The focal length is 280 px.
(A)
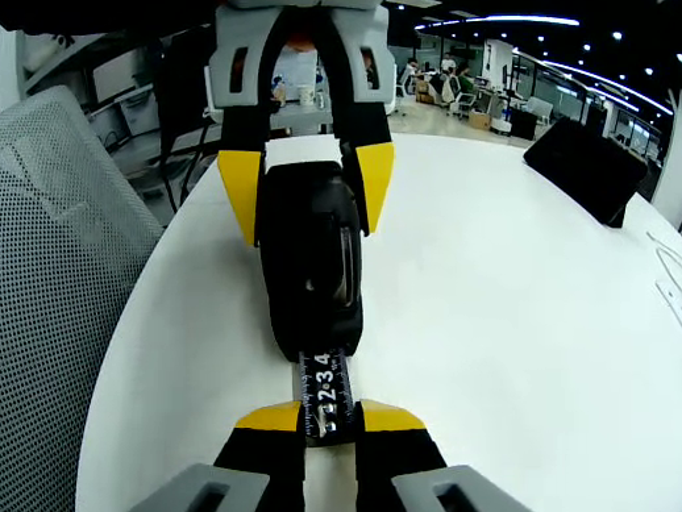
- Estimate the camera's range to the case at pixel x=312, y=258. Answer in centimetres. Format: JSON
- {"estimate_cm": 11.1}
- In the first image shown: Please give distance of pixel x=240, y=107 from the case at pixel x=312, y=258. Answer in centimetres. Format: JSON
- {"estimate_cm": 7.9}
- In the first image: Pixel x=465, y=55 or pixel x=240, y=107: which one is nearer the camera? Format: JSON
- {"estimate": "pixel x=240, y=107"}
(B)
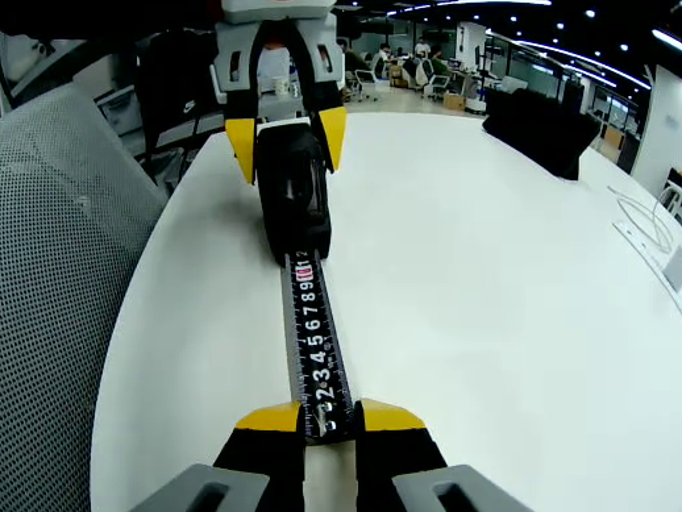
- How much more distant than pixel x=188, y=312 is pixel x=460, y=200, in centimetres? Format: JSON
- {"estimate_cm": 10.3}
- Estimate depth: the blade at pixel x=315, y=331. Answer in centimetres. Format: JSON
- {"estimate_cm": 14.5}
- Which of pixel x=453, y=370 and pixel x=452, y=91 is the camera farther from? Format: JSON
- {"estimate": "pixel x=452, y=91"}
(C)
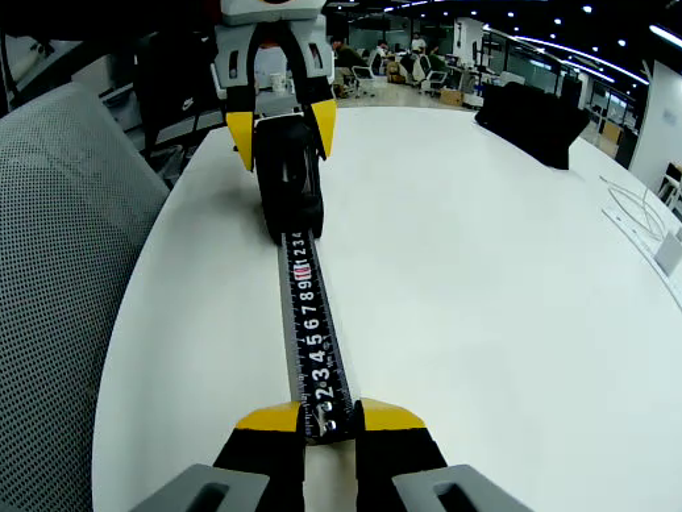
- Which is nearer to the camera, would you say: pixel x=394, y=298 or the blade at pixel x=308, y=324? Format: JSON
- {"estimate": "blade at pixel x=308, y=324"}
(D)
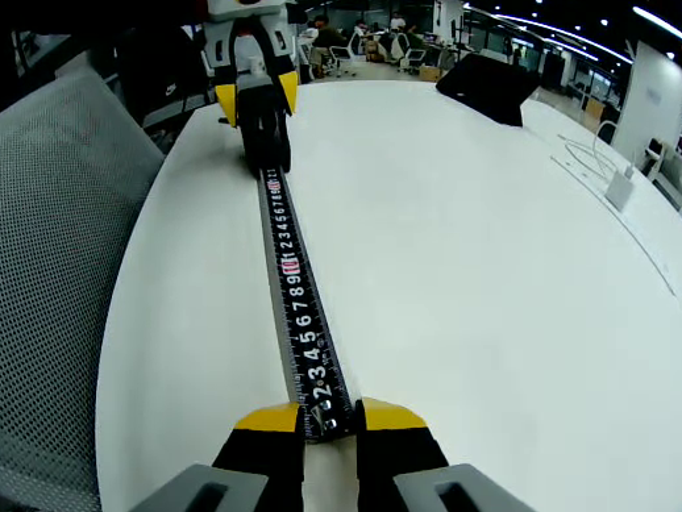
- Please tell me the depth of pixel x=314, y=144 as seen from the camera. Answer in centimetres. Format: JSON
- {"estimate_cm": 31.8}
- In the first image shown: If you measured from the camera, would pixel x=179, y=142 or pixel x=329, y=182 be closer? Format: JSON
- {"estimate": "pixel x=329, y=182"}
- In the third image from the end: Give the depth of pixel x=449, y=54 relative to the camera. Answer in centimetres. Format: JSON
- {"estimate_cm": 413.3}
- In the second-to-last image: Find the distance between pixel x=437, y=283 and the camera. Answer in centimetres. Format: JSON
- {"estimate_cm": 18.1}
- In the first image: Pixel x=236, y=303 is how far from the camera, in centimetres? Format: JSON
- {"estimate_cm": 17.2}
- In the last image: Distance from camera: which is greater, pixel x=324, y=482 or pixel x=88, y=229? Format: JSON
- {"estimate": "pixel x=88, y=229"}
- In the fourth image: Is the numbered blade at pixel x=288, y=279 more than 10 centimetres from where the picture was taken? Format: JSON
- {"estimate": true}
